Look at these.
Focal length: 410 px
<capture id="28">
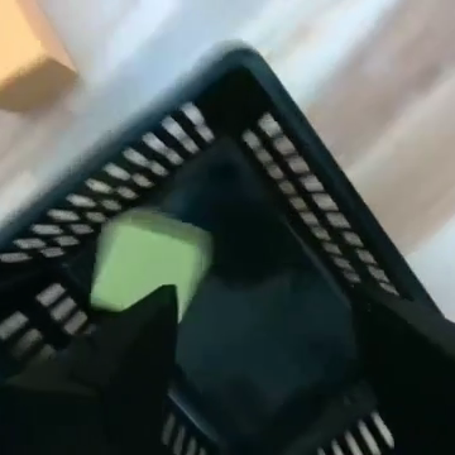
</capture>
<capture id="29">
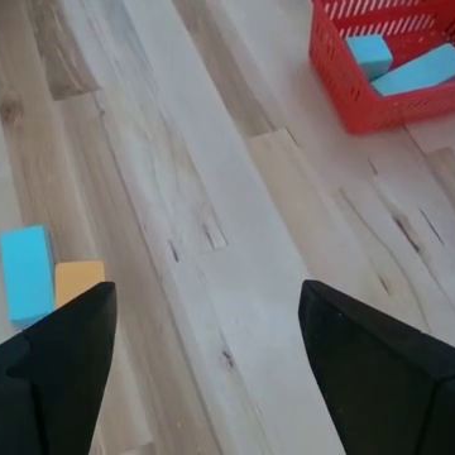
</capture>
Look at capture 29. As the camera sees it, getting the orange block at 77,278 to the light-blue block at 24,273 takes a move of 4 cm to the left, 0 cm up and 2 cm forward.
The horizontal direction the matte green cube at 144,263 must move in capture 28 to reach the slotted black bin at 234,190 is right.
